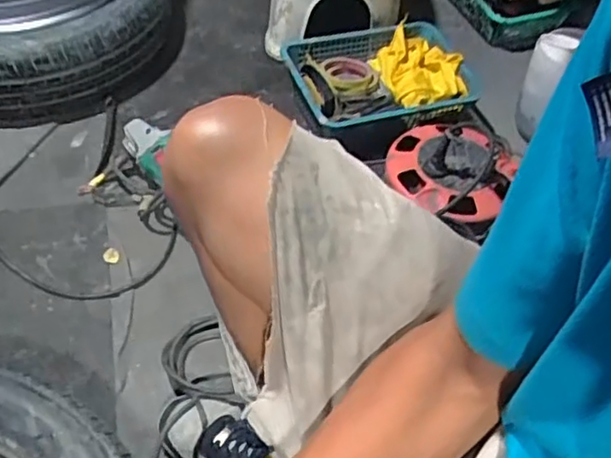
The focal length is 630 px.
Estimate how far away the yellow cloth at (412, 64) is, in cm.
111.1
